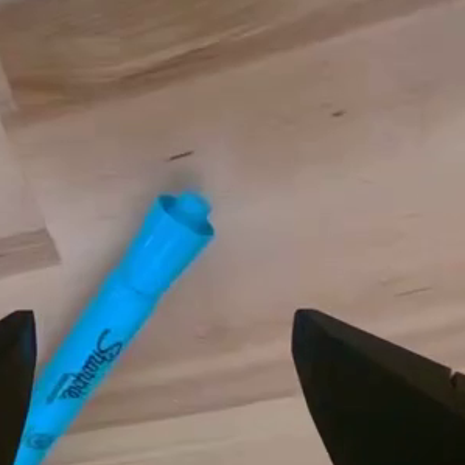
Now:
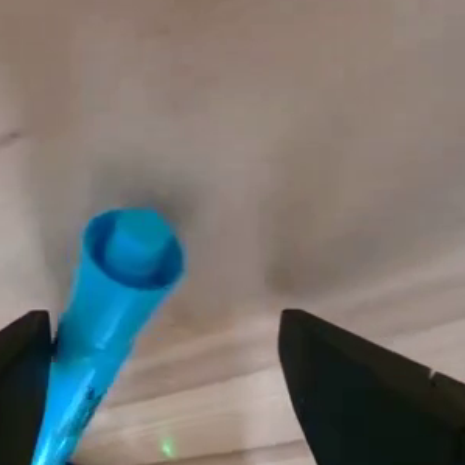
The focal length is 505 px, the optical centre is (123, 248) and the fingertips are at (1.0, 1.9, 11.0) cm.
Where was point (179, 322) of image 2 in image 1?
[208, 335]
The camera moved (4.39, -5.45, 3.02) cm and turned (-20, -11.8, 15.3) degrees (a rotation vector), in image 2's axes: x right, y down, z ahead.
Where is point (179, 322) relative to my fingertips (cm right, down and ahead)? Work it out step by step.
Match in image 1: (208, 335)
Lens distortion: small
With the camera's turn undone = (208, 335) rotated by (20, 11.8, -15.3) degrees = (319, 116)
Parallax in y = 116 - 322 = -206 px
Pixels from centre = 116 - 248 = -132 px
Depth = (focal length * move down - pixels from centre * move ahead) / parallax = (505 * (-5.45) - (-132) * 3.02) / (-206) = (-2752.25 - (-398.64)) / (-206) = -2353.61 / (-206) = 11.4 cm
Right of the camera = (x - centre x) * depth / focal length = (179 - 123) * 11.4 / 505 = 1.3 cm
Down from the camera = (y - centre y) * depth / focal length = (322 - 248) * 11.4 / 505 = 1.7 cm
Offset = (right, down, depth) - fingertips = (1.3, 1.7, 11.4) - (1.0, 1.9, 11.0) = (0.3, -0.2, 0.4) cm
Would the fingertips close on that exact spot? maybe
